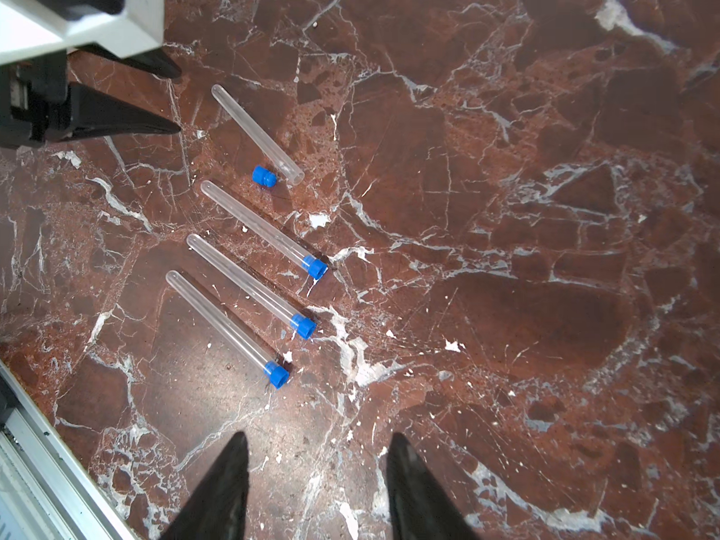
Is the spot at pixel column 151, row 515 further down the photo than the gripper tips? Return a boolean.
true
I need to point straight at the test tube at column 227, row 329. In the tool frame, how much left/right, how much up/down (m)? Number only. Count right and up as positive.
-0.089, -0.094
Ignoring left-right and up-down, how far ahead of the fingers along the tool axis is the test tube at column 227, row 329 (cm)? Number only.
18.3
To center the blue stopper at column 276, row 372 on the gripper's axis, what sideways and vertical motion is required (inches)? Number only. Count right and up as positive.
-1.4, -4.2
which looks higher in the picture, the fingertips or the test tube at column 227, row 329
the test tube at column 227, row 329
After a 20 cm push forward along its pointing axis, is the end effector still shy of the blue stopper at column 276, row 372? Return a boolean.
false
